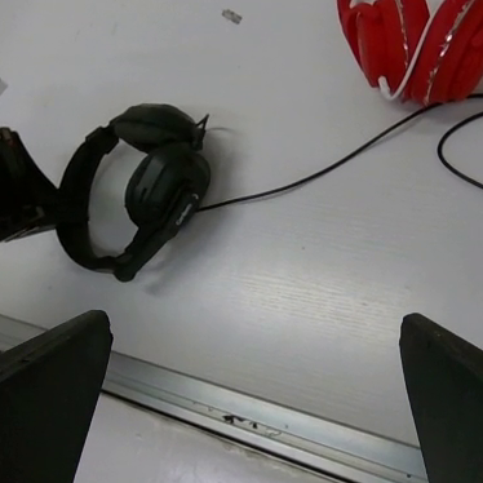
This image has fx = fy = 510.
Q1. What is the projected distance from the fingertips to the dark earcup @ (x=147, y=125) along the approach direction? (Unit: centimeters)
A1. 32.0 centimetres

Q2. Compute the distance from the fingertips to the red headphones @ (x=465, y=35). (Unit: centimeters)
A2. 31.9 centimetres

Q3. How far left or right of the fingertips is the dark earcup @ (x=147, y=125)? (Unit: centimeters)
A3. left by 11.4 centimetres

